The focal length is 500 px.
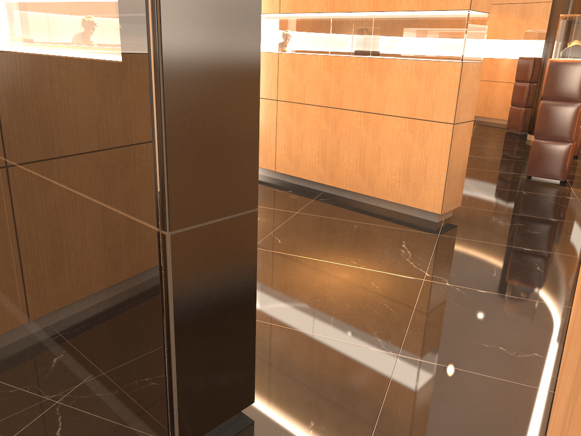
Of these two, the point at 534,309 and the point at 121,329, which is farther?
the point at 534,309

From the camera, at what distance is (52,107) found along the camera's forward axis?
1.22m

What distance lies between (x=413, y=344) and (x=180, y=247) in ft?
5.31

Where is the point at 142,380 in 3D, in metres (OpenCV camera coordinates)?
(-0.50, 0.55, 1.69)

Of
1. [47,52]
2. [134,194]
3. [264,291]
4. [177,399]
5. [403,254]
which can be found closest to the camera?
[47,52]

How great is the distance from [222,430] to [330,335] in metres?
0.91

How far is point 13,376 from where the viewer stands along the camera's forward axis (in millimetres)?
1281

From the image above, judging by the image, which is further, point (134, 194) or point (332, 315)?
point (332, 315)

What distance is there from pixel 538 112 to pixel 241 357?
576 cm

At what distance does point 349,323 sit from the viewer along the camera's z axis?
2936 mm

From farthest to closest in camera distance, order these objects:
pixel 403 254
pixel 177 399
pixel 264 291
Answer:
pixel 403 254 → pixel 264 291 → pixel 177 399

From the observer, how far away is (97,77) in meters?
1.31

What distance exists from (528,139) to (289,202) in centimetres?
654

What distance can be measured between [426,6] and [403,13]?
23cm

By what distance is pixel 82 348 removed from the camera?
1449 mm

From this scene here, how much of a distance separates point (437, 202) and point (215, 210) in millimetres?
3327

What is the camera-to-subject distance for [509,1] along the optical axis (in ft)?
36.4

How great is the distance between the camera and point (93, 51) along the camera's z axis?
129 cm

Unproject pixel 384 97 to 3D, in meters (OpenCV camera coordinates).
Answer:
(0.90, -1.14, 4.78)

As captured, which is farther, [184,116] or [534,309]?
[534,309]

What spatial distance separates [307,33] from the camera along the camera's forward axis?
17.2ft

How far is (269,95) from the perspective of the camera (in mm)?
5798

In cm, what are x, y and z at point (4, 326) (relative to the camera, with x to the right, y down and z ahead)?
(-70, 27, 123)
